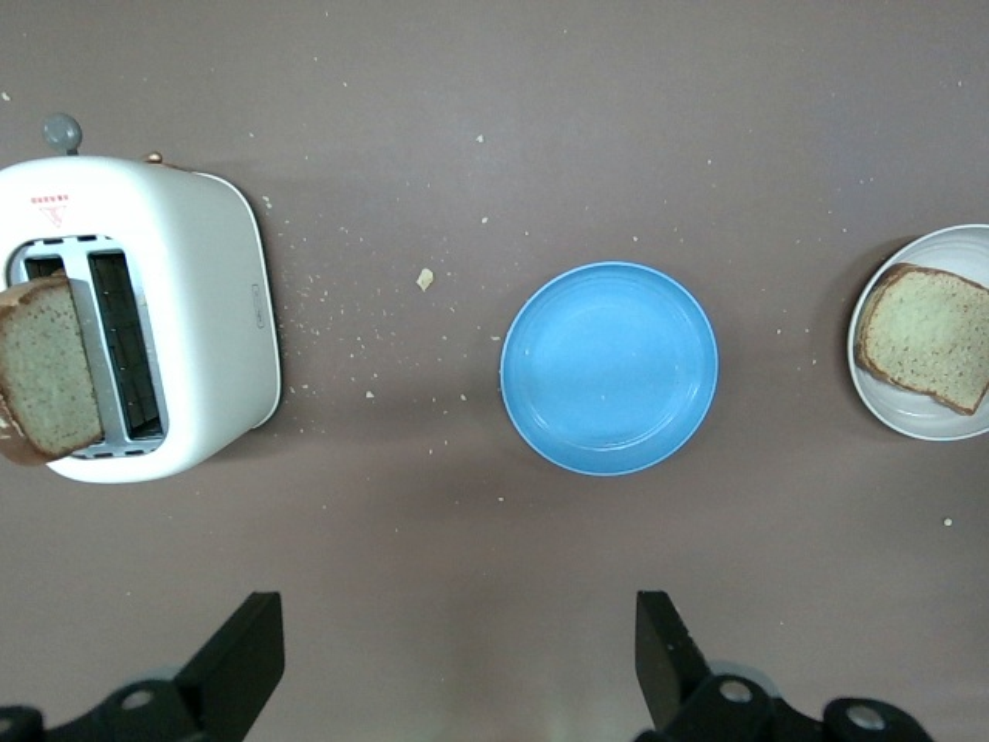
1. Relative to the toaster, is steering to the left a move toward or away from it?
toward
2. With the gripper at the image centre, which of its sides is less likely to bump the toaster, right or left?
right
